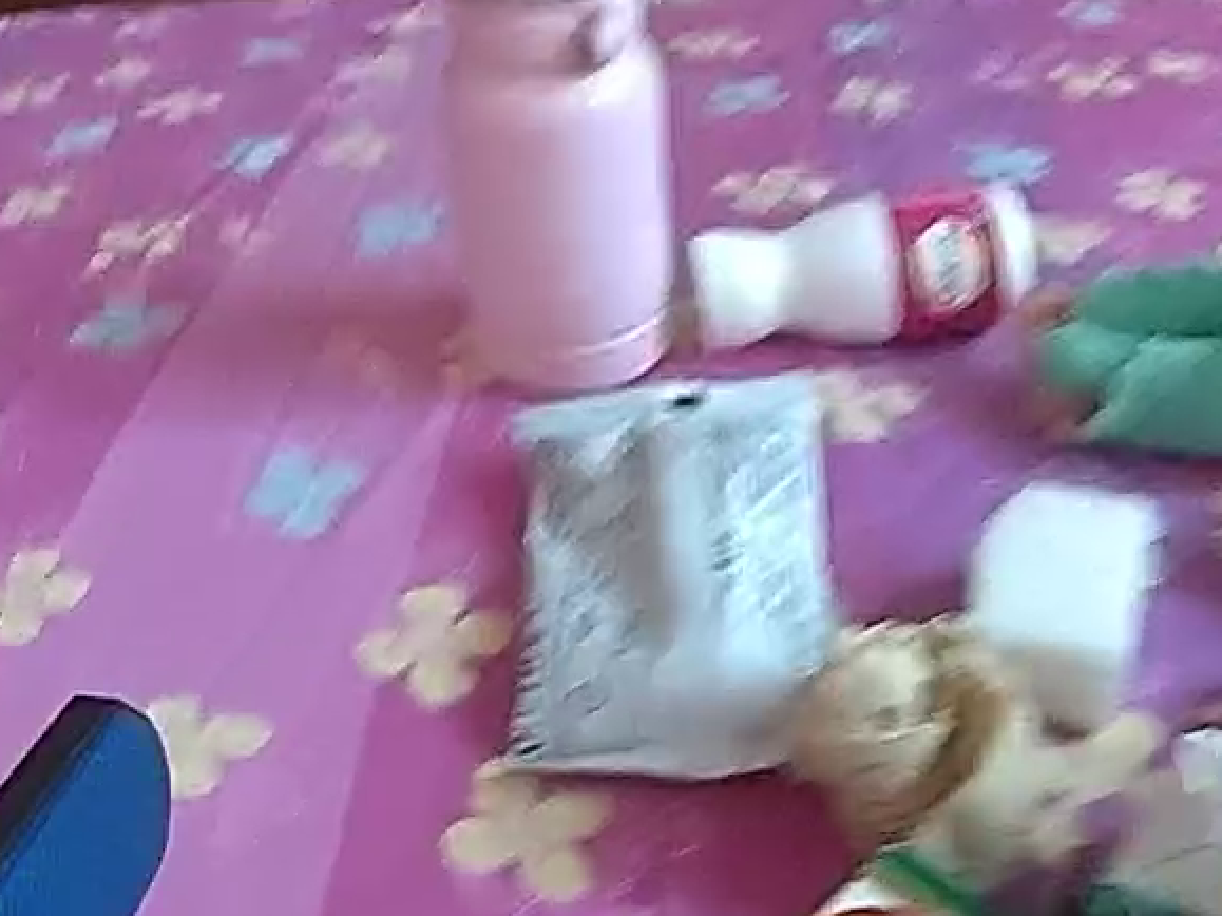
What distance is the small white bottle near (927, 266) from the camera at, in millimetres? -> ~413 millimetres
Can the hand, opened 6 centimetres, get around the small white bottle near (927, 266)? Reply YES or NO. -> YES
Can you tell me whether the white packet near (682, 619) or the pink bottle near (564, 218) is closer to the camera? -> The white packet
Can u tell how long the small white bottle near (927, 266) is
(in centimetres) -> ~11.2 centimetres
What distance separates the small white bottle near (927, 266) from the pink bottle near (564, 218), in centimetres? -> ~11.8 centimetres
